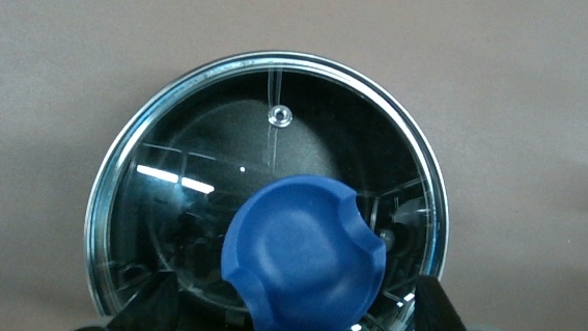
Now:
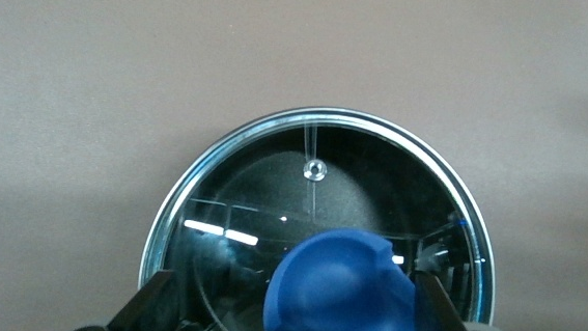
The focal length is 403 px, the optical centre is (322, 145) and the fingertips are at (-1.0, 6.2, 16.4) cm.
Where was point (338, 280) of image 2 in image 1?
[299, 228]
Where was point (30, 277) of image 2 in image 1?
out of view
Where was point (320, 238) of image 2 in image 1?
[283, 183]
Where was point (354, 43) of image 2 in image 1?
out of view
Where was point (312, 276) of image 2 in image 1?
[273, 223]
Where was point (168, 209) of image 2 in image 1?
[118, 150]
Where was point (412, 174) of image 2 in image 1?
[377, 129]
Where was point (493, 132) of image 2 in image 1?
[455, 95]
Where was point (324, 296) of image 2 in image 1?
[284, 243]
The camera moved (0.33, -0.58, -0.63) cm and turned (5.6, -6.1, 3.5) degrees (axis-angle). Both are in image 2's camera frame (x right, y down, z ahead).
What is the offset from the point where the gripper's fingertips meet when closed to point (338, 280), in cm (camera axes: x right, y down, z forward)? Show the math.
In image 1: (299, 228)
Lens distortion: small
With the camera's turn undone = (299, 228) rotated by (-5.6, 6.1, -3.5) degrees = (348, 270)
Parallax in x = 348 - 338 = 10 px
Pixels from centre = 348 - 322 = 26 px
Depth = (focal length · move right - pixels from centre · move ahead) / parallax = (403 · 0.33 - 26 · (-0.63)) / 10 = (132.99 - (-16.38)) / 10 = 149.37 / 10 = 14.9 cm
Right of the camera = (x - centre x) · depth / focal length = (338 - 322) · 14.9 / 403 = 0.6 cm
Down from the camera = (y - centre y) · depth / focal length = (280 - 145) · 14.9 / 403 = 5.0 cm
Offset = (right, down, depth) - fingertips = (0.6, 5.0, 14.9) - (-1.0, 6.2, 16.4) = (1.6, -1.2, -1.5) cm
Between the fingers? maybe
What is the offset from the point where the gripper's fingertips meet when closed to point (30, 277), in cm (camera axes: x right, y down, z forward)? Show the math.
In image 1: out of view, so can't triangulate
Depth ≈ 24.9 cm
Right of the camera ≈ -18.3 cm
Down from the camera ≈ 8.2 cm
Offset = (right, down, depth) - fingertips = (-18.3, 8.2, 24.9) - (-1.0, 6.2, 16.4) = (-17.3, 2.0, 8.5) cm
Between the fingers? no
